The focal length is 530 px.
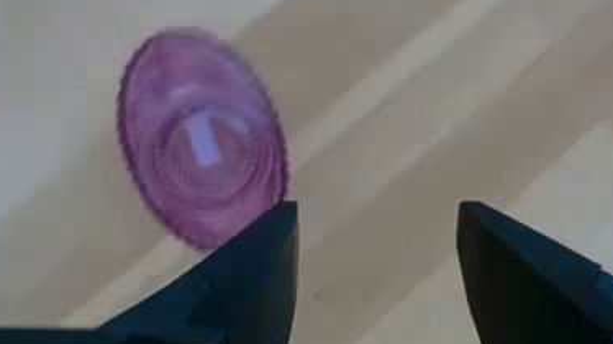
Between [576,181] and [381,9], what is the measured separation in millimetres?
132

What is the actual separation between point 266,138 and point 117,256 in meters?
0.104

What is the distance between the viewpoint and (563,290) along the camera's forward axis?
68 millimetres

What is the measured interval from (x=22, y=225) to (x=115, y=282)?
1.61 inches

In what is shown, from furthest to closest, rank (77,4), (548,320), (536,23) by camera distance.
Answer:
(536,23)
(77,4)
(548,320)

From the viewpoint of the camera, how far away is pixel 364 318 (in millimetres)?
245

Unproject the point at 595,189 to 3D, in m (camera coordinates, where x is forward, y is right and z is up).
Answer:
(0.262, 0.146, -0.009)

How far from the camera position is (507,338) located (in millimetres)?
84

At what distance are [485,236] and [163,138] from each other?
84 millimetres

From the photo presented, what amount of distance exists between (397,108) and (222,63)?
0.109m

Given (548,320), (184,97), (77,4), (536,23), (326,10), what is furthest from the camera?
(536,23)

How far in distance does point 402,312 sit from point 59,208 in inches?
6.04

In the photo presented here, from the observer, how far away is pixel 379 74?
0.737 feet

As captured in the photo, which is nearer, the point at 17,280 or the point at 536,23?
the point at 17,280

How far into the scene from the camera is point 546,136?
0.250 metres

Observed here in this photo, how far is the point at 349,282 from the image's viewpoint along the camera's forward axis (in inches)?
9.46

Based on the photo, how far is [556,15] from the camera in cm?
23.9

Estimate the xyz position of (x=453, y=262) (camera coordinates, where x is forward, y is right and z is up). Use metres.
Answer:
(0.251, 0.069, -0.042)

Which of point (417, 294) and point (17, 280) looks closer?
point (17, 280)

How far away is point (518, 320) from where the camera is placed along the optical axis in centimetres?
7.9

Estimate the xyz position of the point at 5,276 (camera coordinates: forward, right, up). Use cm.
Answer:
(20.6, -11.3, -3.9)

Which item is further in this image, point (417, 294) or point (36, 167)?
point (417, 294)

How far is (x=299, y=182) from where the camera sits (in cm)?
22.6
